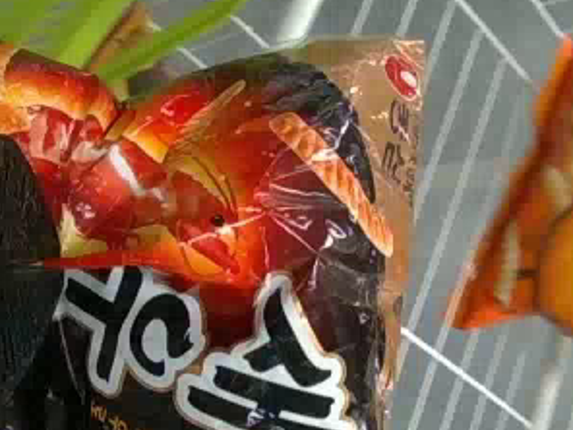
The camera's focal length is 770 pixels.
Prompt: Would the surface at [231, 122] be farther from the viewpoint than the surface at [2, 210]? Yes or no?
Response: Yes.

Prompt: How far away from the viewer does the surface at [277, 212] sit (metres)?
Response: 0.186

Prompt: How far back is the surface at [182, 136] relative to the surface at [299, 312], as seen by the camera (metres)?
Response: 0.033

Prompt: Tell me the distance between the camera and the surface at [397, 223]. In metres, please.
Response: 0.201

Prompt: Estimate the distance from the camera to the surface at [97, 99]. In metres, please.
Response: 0.237

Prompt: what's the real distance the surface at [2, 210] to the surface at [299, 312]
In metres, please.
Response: 0.070

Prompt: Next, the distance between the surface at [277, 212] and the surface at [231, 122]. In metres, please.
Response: 0.033

